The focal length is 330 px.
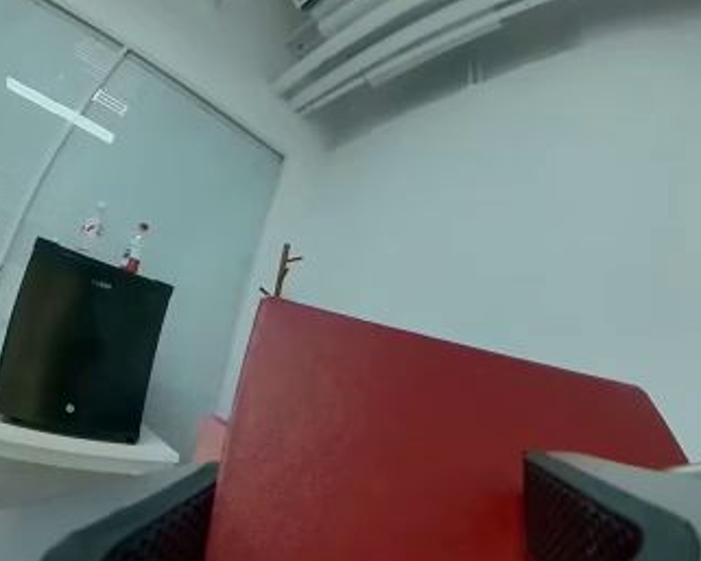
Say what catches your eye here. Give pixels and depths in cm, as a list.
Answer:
- red cover [394, 559]: 8.3 cm

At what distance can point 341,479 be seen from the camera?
0.317 ft

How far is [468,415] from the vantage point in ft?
0.393

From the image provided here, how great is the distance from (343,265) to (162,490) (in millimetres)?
1603

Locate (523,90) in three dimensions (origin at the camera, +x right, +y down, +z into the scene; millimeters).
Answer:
(783, -891, 1286)

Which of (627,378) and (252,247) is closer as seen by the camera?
(627,378)

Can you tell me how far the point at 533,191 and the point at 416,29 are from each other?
3.387ft

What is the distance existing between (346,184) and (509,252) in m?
1.133

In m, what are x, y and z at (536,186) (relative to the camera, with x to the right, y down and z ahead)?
(0.690, -0.359, 1.100)

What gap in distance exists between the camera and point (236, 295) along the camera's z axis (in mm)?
1689

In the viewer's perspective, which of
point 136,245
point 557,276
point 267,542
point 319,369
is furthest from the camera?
point 136,245

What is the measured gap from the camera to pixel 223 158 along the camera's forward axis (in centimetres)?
168.7

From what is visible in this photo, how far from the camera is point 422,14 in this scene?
1.376 meters

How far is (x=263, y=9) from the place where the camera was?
6.148ft

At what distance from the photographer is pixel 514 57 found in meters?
1.394

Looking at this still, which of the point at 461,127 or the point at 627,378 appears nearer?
the point at 627,378

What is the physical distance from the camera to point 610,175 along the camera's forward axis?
35.87 inches

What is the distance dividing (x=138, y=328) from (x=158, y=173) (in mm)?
919
